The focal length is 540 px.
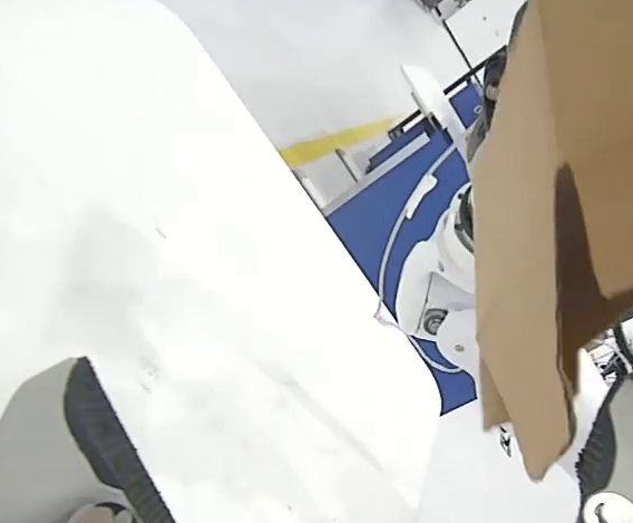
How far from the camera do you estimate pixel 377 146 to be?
382.3cm

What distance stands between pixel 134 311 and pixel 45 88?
18.5cm

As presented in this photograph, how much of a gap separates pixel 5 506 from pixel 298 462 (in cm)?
36.5

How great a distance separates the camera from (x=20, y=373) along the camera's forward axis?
0.975 ft

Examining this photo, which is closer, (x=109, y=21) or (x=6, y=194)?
(x=6, y=194)

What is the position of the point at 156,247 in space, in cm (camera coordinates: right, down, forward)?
(-12.2, -1.0, 44.2)

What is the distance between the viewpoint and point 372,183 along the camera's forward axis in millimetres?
1277

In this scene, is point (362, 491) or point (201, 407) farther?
point (362, 491)

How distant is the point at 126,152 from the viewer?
48.1 cm

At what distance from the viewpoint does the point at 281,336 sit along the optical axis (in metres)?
0.501

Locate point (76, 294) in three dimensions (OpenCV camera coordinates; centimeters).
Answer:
(-15.0, 2.2, 35.6)

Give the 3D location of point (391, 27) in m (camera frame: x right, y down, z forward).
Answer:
(0.784, -2.364, 5.936)

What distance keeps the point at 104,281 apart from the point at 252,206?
23.5 centimetres

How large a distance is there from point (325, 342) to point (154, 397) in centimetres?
23.3

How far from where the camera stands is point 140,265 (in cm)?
41.7

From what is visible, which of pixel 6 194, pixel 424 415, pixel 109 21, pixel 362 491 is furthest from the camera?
pixel 424 415

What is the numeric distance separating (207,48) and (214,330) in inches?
91.14

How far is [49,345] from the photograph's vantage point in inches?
12.65

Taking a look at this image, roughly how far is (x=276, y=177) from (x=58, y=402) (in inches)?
23.26

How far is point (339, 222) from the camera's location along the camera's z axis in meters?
1.327

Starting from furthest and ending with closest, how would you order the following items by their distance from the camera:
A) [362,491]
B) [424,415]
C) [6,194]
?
[424,415] → [362,491] → [6,194]

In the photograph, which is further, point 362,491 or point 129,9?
point 129,9

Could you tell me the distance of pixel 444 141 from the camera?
3.919 ft
